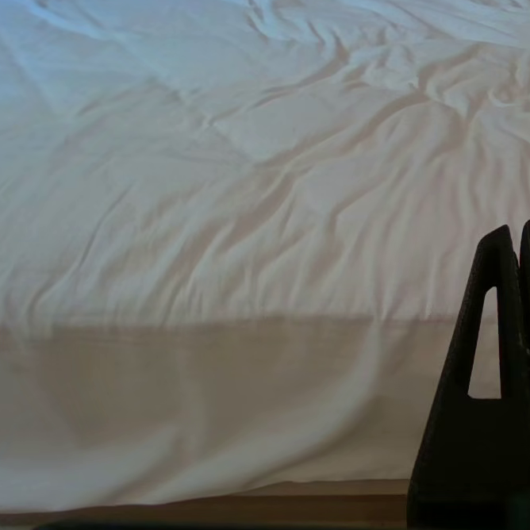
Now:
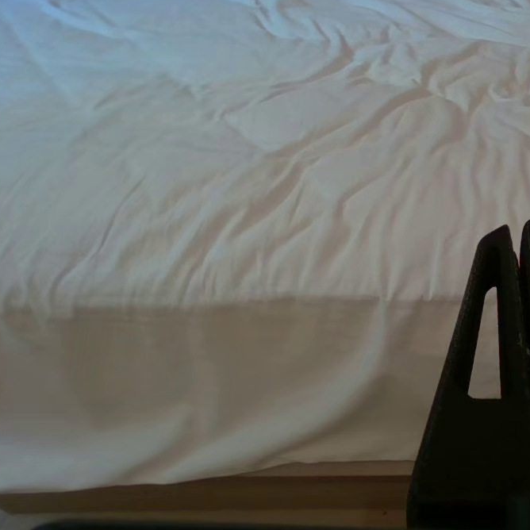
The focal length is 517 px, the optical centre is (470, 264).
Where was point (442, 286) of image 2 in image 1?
[439, 303]
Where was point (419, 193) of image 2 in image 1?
[415, 206]
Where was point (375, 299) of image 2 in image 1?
[369, 318]
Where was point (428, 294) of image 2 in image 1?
[424, 313]
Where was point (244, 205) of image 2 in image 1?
[233, 219]
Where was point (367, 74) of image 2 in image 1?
[363, 77]
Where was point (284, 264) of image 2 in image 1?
[274, 281]
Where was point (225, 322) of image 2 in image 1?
[213, 342]
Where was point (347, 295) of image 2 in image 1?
[339, 314]
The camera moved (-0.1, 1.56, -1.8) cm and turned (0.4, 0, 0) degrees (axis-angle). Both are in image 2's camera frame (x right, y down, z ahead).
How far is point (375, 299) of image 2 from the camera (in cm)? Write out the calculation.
Same point in image 1: (369, 318)
Lens distortion: small
Corrected for the turn = (369, 318) rotated by (-0.4, 0, 0) degrees = (369, 322)
Shift in y = 322 − 299 = 23 px
Pixels from centre = 322 − 264 = 58 px
Depth = (focal length × move down − pixels from centre × move ahead) ÷ shift = (517 × 1.56 − 58 × (-1.8)) ÷ 23 = (806.52 − (-104.4)) ÷ 23 = 910.92 ÷ 23 = 39.6 cm
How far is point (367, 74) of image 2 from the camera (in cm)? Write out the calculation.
Same point in image 1: (363, 77)
Lens distortion: small
Corrected for the turn = (363, 77) rotated by (-0.4, 0, 0) degrees = (363, 81)
Shift in y = 81 − 74 = 7 px, too small to triangulate
Depth ≈ 61.3 cm
